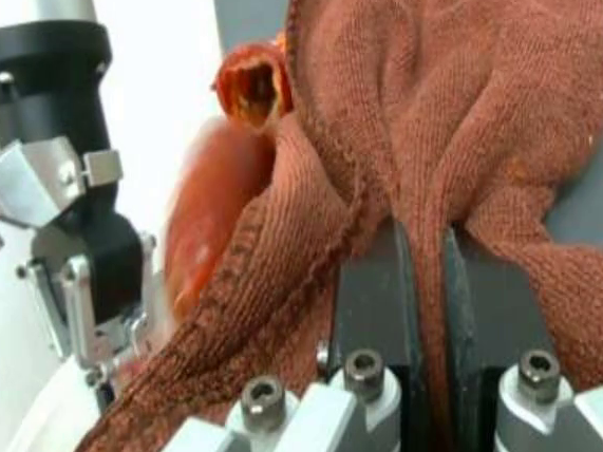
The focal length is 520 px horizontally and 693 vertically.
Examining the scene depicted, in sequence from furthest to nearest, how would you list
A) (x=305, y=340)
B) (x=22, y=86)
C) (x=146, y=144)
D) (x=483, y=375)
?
(x=146, y=144), (x=22, y=86), (x=305, y=340), (x=483, y=375)

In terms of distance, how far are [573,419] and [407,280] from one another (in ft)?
0.14

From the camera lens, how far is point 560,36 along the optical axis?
0.14 metres

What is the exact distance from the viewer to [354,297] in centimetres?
10.4

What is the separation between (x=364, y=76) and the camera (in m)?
0.15

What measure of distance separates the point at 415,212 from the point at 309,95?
4.8cm

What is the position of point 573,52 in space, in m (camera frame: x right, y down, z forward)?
(0.081, -0.039, 0.143)

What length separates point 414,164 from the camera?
135 mm

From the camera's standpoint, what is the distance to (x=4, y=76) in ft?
0.88

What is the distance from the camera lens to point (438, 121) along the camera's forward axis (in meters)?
0.14

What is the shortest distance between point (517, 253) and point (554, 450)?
0.172ft

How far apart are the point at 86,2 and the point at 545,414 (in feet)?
0.93

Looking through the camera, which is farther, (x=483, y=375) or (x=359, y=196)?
(x=359, y=196)

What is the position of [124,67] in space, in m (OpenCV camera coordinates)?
(-0.288, -0.198, 0.904)

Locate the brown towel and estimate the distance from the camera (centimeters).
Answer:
(462, 72), 14.8 centimeters

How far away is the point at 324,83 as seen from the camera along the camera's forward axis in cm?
15.4

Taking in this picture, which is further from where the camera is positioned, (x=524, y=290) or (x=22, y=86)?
(x=22, y=86)

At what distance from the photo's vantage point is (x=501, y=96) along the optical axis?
0.14 m
